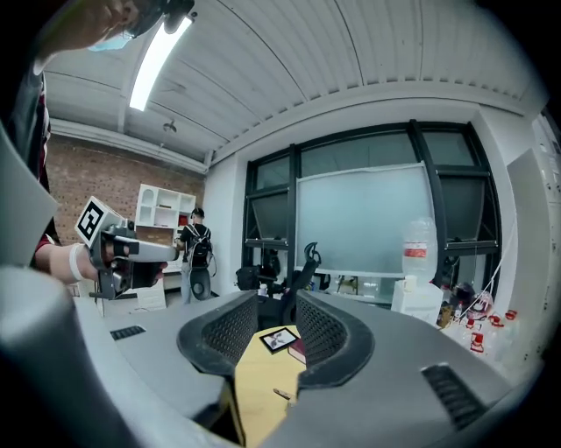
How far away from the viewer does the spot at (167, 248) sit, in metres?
~0.173 m.

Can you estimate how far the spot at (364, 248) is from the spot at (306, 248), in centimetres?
~75.2 cm.

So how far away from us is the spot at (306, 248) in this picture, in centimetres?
~107.9 cm.

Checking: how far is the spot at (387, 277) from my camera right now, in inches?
~44.7 in.

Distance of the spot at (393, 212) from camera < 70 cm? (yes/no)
No.

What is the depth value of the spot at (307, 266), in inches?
~47.8 in.

